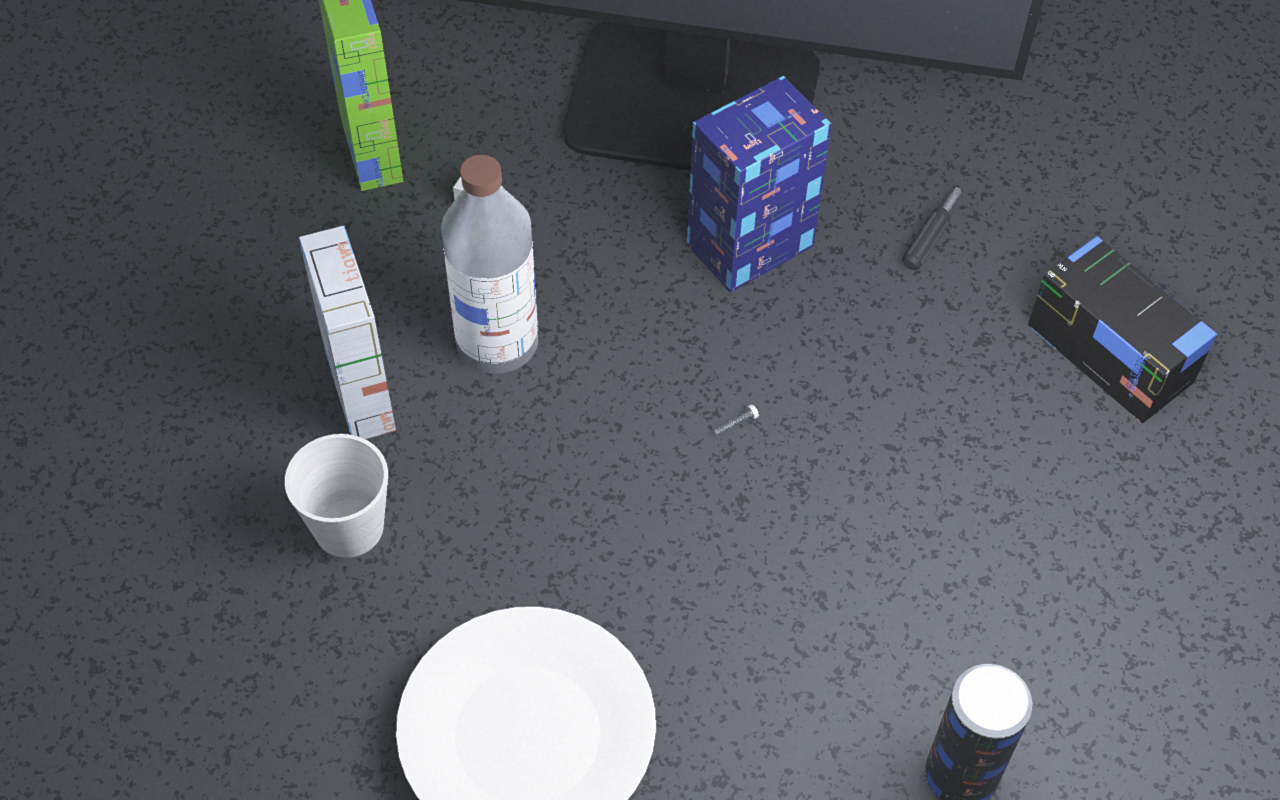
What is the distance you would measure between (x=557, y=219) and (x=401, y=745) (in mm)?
515

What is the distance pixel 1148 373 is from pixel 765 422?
0.307m

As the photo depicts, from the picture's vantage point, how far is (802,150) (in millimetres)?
1443

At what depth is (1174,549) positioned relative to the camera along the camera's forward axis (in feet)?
4.616

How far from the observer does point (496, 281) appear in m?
1.390

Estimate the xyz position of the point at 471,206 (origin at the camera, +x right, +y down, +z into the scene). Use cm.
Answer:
(-12.6, -14.5, 134.7)

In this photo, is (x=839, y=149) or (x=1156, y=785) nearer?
(x=1156, y=785)

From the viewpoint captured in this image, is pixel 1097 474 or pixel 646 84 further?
pixel 646 84

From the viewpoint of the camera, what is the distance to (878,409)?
147.7cm

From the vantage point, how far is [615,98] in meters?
1.652

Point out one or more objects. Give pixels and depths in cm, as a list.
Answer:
- box [1120, 329]: 143.6 cm
- monitor [706, 71]: 163.7 cm

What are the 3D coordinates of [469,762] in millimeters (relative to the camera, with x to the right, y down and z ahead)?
(-123, 262, 1299)

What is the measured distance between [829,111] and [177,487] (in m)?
0.679

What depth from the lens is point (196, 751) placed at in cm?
130.6

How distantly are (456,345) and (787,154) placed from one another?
0.318 m

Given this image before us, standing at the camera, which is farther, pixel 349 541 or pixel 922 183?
pixel 922 183

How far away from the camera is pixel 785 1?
1.535 m

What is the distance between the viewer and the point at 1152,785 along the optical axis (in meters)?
1.299
